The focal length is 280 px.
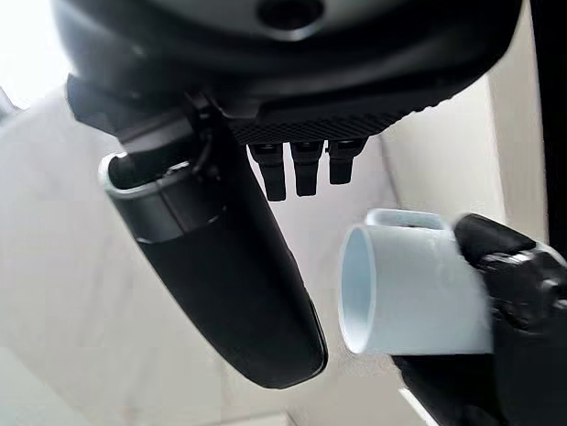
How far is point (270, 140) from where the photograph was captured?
89 millimetres

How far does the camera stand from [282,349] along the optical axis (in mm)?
83

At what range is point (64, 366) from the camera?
2.350 ft

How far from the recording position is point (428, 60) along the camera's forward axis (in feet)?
0.165

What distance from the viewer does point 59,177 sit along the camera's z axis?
0.602 meters

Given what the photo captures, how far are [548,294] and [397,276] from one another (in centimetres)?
5.3

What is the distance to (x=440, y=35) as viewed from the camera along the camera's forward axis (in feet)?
0.155

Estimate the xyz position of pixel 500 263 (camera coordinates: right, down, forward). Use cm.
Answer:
(9.3, 2.2, 12.0)

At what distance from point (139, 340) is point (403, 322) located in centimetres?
78.3

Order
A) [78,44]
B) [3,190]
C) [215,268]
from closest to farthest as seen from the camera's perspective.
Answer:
1. [78,44]
2. [215,268]
3. [3,190]

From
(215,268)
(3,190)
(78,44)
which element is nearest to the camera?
(78,44)

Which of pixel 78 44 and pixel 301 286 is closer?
pixel 78 44

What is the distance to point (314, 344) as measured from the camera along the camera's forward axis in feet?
0.290

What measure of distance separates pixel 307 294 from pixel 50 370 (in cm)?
98.1

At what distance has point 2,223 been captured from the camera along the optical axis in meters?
0.613

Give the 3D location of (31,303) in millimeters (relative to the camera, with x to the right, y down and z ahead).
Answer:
(-623, 224, 662)

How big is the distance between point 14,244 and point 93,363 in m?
0.364

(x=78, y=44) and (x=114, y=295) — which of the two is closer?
(x=78, y=44)

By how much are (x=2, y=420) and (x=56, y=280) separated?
0.538m

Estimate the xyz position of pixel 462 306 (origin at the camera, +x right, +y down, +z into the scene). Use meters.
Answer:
(0.080, 0.042, 0.125)

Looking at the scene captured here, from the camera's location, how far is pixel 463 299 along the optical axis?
0.412 ft
